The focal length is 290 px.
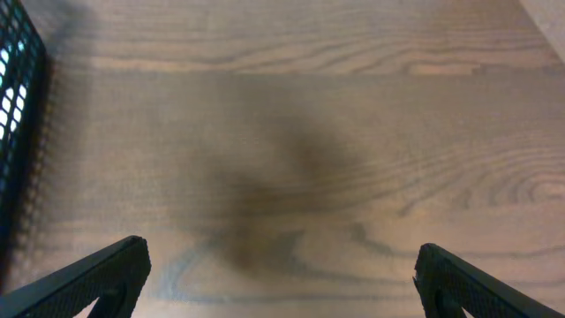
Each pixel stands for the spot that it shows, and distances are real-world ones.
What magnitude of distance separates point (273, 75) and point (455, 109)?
22.9 cm

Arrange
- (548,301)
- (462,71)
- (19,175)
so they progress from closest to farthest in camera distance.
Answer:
(19,175)
(548,301)
(462,71)

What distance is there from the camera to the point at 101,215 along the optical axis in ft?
0.782

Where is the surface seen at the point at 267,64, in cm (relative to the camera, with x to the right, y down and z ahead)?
(-1.4, -11.0, 33.7)

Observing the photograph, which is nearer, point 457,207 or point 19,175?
point 19,175

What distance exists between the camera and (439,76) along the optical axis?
374 millimetres

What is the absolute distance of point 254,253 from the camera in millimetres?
245

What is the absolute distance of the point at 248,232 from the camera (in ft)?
0.824

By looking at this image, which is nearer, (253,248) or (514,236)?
(253,248)

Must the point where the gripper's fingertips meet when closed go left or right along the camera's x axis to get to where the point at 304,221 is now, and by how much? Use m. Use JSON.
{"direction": "right", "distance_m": 0.022}

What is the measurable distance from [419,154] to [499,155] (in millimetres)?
104

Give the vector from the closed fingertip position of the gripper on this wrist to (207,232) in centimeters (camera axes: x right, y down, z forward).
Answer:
(-6.2, 3.0, 15.1)

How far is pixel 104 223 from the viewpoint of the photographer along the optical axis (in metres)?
0.236

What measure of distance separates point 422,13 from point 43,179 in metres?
0.514

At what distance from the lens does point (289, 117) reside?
0.310 meters

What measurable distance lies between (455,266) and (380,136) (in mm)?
256

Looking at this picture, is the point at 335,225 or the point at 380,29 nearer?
the point at 335,225

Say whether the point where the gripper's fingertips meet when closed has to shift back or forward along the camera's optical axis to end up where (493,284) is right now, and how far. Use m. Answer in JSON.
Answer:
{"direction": "back", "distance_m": 0.029}

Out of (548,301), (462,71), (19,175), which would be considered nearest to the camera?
(19,175)

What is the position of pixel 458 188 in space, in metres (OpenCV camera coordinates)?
(0.192, 0.033, 0.305)

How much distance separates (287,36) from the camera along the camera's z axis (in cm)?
36.2

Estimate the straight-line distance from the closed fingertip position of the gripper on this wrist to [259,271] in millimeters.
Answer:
157

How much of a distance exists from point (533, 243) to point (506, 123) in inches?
5.90

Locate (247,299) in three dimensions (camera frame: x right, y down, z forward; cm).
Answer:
(-2.6, 11.3, 22.9)

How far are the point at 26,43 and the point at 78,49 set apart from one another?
0.157 ft

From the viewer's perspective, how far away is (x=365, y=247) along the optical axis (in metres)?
0.262

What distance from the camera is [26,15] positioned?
0.859ft
